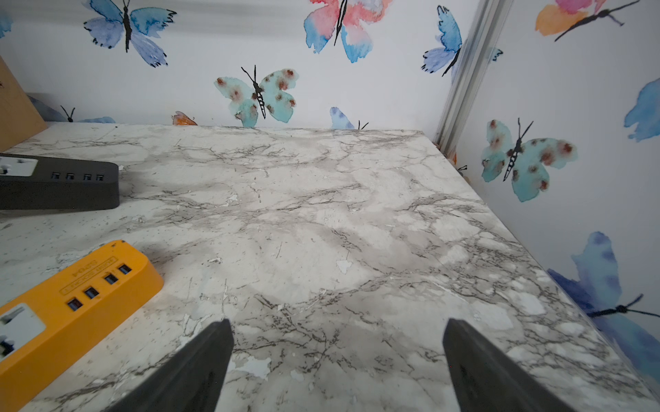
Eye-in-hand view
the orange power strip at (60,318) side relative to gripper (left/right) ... left
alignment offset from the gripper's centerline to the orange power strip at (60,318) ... left by 17.8 centimetres, then down by 4.2 centimetres
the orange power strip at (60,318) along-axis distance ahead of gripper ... 4.0 centimetres
